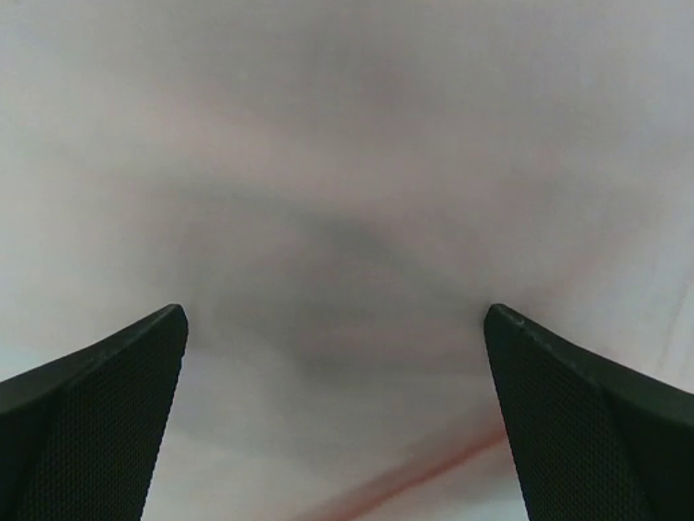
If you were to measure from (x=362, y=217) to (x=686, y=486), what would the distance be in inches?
3.91

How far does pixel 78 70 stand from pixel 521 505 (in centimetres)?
19.2

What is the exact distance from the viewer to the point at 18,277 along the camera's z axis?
16.9 centimetres

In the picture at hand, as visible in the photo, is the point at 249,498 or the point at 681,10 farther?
the point at 249,498

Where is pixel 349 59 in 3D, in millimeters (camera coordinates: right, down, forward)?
(1, -51, 133)

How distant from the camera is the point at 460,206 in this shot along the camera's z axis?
14.3 cm

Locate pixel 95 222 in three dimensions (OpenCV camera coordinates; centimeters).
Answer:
(-7.6, -1.1, 15.8)

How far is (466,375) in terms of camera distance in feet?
0.532

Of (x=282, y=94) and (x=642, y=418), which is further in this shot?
(x=282, y=94)

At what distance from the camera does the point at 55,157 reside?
0.152 m

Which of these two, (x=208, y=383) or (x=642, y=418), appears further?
(x=208, y=383)

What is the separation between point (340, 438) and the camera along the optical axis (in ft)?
0.579

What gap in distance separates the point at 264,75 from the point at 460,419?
119mm

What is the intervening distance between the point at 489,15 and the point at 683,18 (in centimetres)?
4.4

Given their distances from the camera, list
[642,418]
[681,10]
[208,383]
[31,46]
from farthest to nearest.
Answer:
1. [208,383]
2. [31,46]
3. [681,10]
4. [642,418]

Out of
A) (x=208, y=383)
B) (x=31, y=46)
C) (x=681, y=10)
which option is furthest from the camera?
(x=208, y=383)

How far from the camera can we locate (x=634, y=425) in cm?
7.5

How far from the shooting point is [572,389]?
95mm

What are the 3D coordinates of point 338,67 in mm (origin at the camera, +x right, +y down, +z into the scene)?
(-2, -50, 134)

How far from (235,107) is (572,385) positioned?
0.105m

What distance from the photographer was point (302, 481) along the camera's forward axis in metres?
0.185

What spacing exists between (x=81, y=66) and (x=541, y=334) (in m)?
0.138

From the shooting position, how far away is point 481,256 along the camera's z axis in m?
0.148
